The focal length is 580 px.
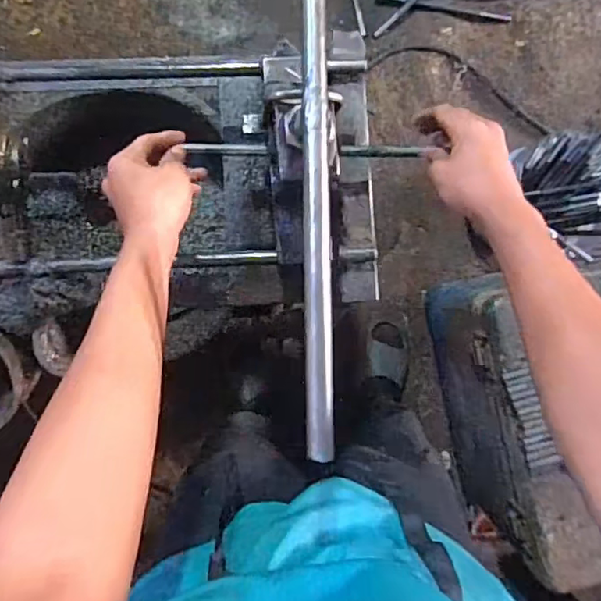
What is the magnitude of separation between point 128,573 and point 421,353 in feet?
3.62

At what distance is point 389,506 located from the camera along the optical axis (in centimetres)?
54.0

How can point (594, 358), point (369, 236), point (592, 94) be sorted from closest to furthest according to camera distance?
point (594, 358) < point (369, 236) < point (592, 94)

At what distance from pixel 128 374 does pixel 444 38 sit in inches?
48.56

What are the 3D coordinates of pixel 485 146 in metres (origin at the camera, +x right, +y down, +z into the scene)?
(0.161, -0.136, 0.495)

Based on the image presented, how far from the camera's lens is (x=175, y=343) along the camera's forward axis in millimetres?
1059

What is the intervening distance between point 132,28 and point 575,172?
101.4cm

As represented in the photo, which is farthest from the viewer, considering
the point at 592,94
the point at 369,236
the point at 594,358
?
the point at 592,94

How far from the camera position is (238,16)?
1265mm

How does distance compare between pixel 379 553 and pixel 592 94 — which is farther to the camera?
pixel 592 94

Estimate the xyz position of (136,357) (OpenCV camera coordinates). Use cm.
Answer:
(-11.3, 3.7, 40.5)

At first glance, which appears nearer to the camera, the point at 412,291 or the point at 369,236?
the point at 369,236

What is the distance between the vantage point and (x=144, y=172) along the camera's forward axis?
46.9cm

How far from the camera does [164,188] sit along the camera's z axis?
469mm

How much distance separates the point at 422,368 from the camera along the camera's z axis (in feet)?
4.55

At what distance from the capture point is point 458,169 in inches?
19.66

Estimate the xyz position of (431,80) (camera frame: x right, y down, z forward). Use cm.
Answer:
(31.2, -52.5, 132.3)

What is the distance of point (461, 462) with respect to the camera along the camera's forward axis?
1.38 metres

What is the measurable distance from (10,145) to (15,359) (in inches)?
9.03

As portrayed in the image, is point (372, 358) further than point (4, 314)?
Yes

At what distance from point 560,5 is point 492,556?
1.27 m

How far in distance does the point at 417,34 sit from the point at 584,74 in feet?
1.38

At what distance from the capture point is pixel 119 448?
0.37m
